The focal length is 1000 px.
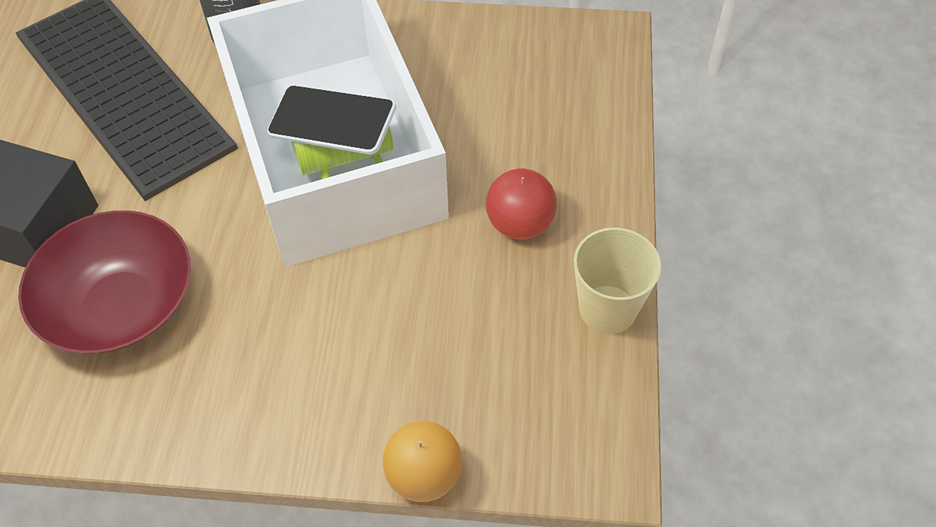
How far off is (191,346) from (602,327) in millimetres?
448

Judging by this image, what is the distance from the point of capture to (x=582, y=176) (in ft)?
3.98

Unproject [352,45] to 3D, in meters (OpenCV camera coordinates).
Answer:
(-0.151, -0.284, 1.303)

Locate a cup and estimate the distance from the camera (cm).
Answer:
(614, 275), 110.6 cm

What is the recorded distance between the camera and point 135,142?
1229mm

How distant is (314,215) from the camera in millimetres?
1088

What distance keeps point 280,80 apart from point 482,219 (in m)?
0.35

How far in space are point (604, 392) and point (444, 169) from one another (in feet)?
0.98

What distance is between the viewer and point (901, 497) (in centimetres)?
184.3

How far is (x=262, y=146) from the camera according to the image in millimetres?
1241

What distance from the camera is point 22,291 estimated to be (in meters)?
1.07

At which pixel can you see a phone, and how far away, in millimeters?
(332, 118), 1124 millimeters

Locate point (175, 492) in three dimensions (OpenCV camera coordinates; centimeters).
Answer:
(-29.6, 23.2, 101.1)

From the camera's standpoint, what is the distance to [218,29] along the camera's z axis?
1190 mm

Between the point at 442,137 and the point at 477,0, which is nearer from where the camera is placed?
the point at 442,137

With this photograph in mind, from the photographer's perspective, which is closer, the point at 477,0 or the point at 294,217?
the point at 294,217

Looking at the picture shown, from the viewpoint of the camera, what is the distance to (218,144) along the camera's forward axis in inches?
48.32

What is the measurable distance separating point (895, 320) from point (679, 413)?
1.678 ft

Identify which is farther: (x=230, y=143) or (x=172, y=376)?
(x=230, y=143)
